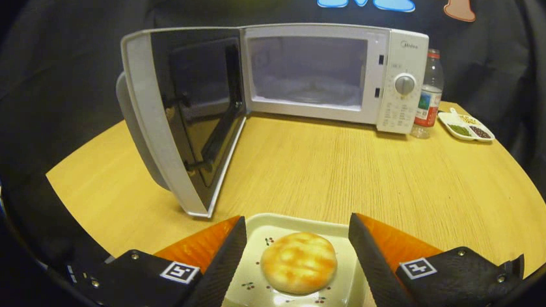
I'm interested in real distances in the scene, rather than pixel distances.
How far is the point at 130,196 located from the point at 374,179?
42.4 centimetres

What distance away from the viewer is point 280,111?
1.556 feet

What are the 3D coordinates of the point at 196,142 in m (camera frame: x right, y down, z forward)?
(-0.089, -0.014, 0.237)

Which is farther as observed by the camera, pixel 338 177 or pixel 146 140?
pixel 338 177

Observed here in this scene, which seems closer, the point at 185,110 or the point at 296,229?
the point at 185,110

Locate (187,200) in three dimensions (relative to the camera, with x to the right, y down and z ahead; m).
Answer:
(-0.104, 0.066, 0.238)

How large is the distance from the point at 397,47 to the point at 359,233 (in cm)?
34.9

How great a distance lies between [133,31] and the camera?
691 mm

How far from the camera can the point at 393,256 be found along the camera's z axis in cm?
8.3

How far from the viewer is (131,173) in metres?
0.38

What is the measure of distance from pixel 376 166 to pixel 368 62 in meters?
0.21

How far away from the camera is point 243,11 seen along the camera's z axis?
0.67 m

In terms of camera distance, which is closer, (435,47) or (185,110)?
(185,110)

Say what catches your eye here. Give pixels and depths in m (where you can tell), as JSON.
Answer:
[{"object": "round golden flatbread", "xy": [299, 262], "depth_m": 0.169}, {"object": "small white divided dish", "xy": [465, 125], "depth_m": 0.391}, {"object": "wooden table", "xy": [363, 173], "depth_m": 0.324}, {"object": "pale square plate", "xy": [271, 300]}, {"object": "plastic bottle", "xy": [429, 95], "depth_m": 0.330}, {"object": "white microwave", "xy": [330, 75], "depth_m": 0.392}]

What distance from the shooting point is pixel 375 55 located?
11.97 inches

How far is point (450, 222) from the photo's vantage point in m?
0.21

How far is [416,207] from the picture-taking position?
246 mm

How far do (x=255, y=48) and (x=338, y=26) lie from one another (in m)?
0.18
